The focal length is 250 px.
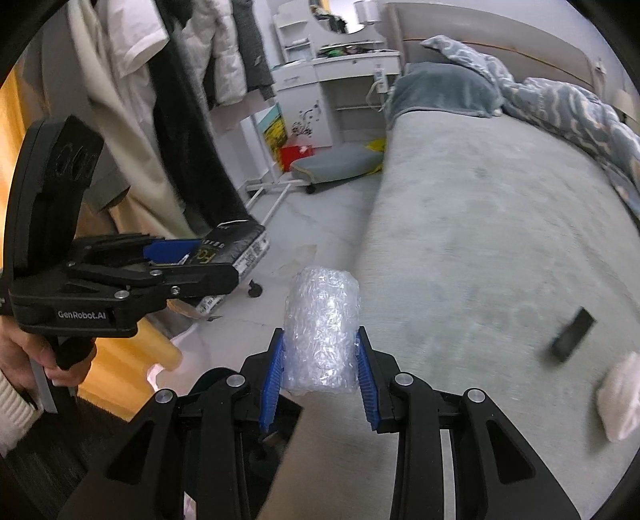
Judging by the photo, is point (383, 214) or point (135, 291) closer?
point (135, 291)

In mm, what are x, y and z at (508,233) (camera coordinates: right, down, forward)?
(198, -38, 200)

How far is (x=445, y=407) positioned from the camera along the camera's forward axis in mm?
64

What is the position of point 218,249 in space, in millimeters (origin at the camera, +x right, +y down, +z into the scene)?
(-64, -13, 145)

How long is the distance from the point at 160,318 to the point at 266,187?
2.892ft

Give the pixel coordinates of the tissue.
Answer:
[622, 396]

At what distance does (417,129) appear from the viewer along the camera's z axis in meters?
0.469

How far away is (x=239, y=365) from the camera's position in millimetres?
642

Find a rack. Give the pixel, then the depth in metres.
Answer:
(275, 204), 1.129 metres

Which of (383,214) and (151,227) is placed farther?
(151,227)

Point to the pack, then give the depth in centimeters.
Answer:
(232, 252), 14.4 centimeters

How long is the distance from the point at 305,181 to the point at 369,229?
985 millimetres

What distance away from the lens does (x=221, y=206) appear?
491 millimetres

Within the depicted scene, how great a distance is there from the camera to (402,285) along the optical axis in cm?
20.0

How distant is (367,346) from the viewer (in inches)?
3.84

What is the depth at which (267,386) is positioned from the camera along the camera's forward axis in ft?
0.250

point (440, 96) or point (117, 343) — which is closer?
point (117, 343)

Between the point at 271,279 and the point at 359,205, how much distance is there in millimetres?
509

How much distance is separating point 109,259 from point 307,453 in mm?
193

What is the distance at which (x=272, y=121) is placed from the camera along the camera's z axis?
127.3 cm
